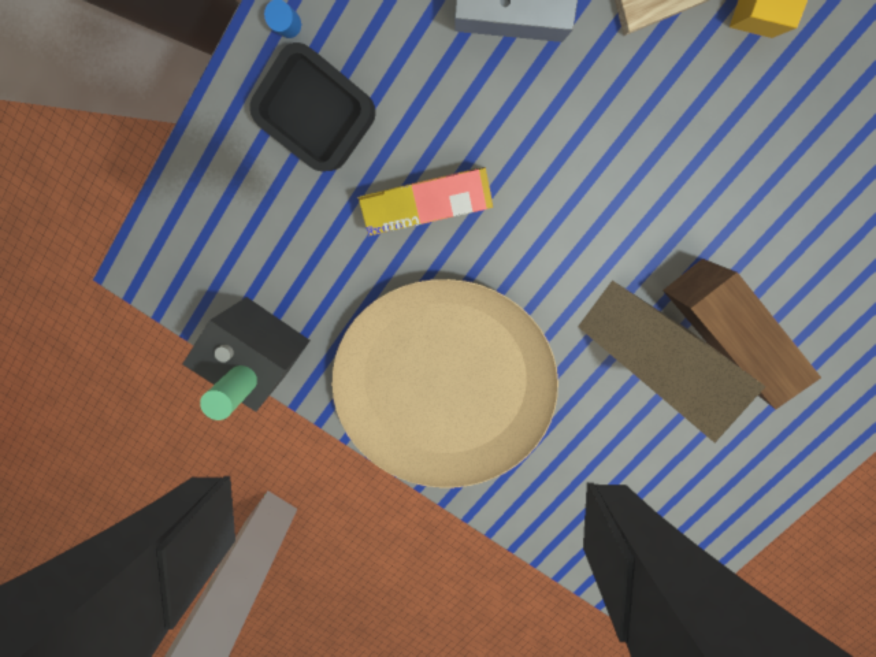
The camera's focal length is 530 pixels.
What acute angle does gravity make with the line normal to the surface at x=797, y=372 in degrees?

0

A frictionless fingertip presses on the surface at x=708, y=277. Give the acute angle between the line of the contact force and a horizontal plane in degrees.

0

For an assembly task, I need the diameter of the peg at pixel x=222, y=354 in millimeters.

13

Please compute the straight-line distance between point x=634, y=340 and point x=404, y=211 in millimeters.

223

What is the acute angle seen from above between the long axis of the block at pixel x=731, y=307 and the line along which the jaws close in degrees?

47

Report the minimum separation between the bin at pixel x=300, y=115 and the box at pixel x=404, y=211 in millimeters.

31

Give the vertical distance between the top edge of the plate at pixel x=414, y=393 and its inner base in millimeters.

21

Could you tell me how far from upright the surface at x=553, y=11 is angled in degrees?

90

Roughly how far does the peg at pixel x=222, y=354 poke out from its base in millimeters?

7

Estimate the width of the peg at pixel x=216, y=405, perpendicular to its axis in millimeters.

24

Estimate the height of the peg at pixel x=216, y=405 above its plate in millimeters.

51

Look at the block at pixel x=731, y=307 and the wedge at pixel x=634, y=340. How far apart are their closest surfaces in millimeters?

5

